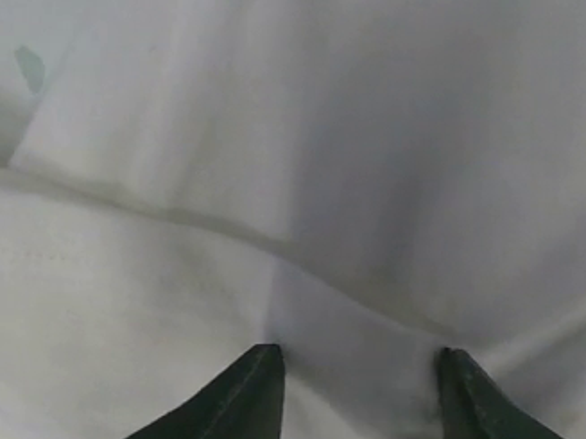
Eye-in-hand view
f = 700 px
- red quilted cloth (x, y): not found
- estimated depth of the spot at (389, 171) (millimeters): 125
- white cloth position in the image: (531, 40)
